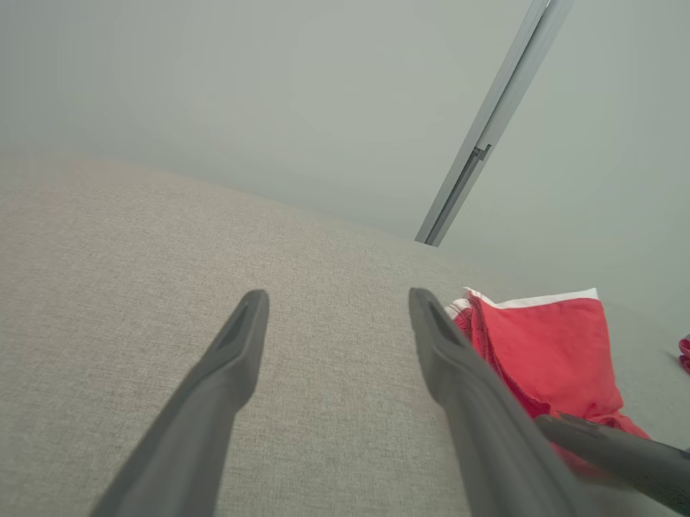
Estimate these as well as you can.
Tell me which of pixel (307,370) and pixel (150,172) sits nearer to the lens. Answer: pixel (307,370)
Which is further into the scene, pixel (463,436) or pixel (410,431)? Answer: pixel (410,431)
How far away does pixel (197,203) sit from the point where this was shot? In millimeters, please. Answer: 382 mm
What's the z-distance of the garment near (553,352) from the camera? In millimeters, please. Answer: 258 mm
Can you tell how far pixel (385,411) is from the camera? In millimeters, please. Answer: 226 mm
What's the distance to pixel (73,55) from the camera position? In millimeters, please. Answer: 580 mm
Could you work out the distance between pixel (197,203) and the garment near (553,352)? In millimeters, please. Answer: 358 mm
